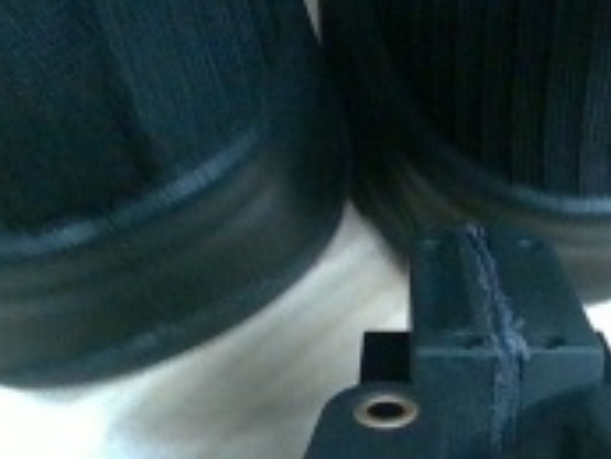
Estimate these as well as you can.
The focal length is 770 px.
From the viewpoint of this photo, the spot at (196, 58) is 10.5 cm away.
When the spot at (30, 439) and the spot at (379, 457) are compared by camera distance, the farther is the spot at (30, 439).
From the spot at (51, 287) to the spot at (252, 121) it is 3.7 cm.
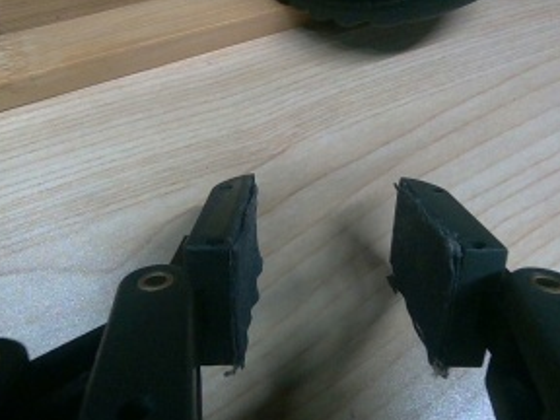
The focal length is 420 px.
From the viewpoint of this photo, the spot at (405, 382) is 9.8 cm away.
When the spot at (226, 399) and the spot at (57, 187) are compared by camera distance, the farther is the spot at (57, 187).
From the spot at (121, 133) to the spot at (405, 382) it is 10.3 cm.
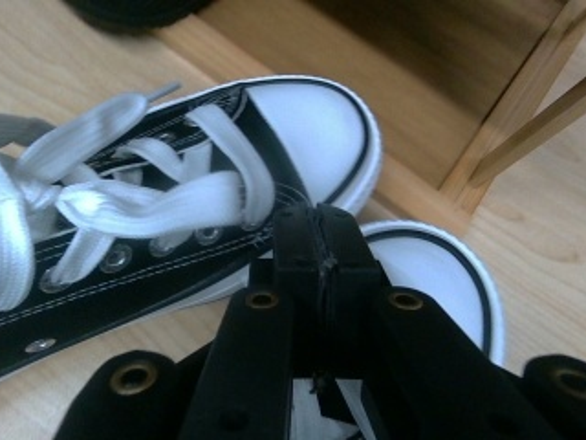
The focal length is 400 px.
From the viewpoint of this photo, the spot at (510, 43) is 25.9 cm away.
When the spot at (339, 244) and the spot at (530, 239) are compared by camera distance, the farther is the spot at (530, 239).
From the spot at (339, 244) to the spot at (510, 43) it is 24.3 cm.
